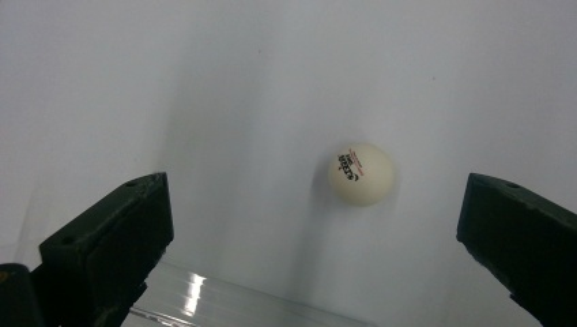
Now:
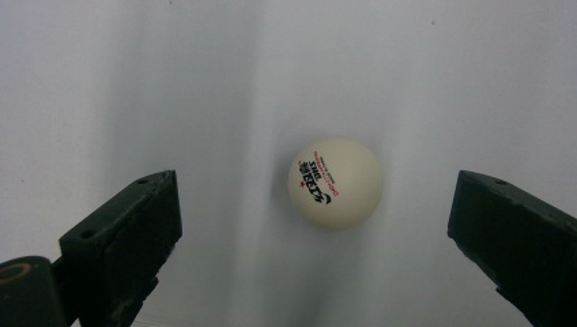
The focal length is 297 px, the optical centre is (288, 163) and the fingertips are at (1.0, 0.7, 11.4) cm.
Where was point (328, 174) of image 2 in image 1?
[358, 161]
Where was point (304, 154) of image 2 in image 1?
[341, 151]
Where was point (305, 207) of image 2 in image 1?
[339, 183]
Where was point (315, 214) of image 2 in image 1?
[345, 188]
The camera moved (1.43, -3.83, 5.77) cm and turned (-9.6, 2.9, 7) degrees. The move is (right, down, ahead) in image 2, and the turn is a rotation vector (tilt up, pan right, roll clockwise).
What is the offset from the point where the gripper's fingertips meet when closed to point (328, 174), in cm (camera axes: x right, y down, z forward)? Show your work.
In image 1: (358, 161)
Lens distortion: small
With the camera's turn undone = (358, 161) rotated by (9.6, -2.9, -7) degrees = (340, 103)
Disparity in y = 103 − 174 = -71 px
Pixels from centre = 103 − 163 = -60 px
Depth = (focal length × move down − pixels from centre × move ahead) / disparity = (297 × (-3.83) − (-60) × 5.77) / (-71) = (-1137.51 − (-346.2)) / (-71) = -791.31 / (-71) = 11.1 cm
Right of the camera = (x − centre x) × depth / focal length = (328 − 288) × 11.1 / 297 = 1.5 cm
Down from the camera = (y − centre y) × depth / focal length = (174 − 163) × 11.1 / 297 = 0.4 cm
From the fingertips = (right, down, depth) − fingertips = (1.5, 0.4, 11.1) − (1.0, 0.7, 11.4) = (0.5, -0.3, -0.3) cm
Is that point where the fingertips would close? yes
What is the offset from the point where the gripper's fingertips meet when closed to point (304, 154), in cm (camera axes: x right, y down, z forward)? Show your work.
In image 1: (341, 151)
Lens distortion: small
With the camera's turn undone = (341, 151) rotated by (9.6, -2.9, -7) degrees = (322, 95)
Disparity in y = 95 − 154 = -59 px
Pixels from centre = 95 − 163 = -68 px
Depth = (focal length × move down − pixels from centre × move ahead) / disparity = (297 × (-3.83) − (-68) × 5.77) / (-59) = (-1137.51 − (-392.36)) / (-59) = -745.15 / (-59) = 12.6 cm
Right of the camera = (x − centre x) × depth / focal length = (304 − 288) × 12.6 / 297 = 0.7 cm
Down from the camera = (y − centre y) × depth / focal length = (154 − 163) × 12.6 / 297 = -0.4 cm
From the fingertips = (right, down, depth) − fingertips = (0.7, -0.4, 12.6) − (1.0, 0.7, 11.4) = (-0.3, -1.1, 1.2) cm
Is that point where the fingertips would close? no
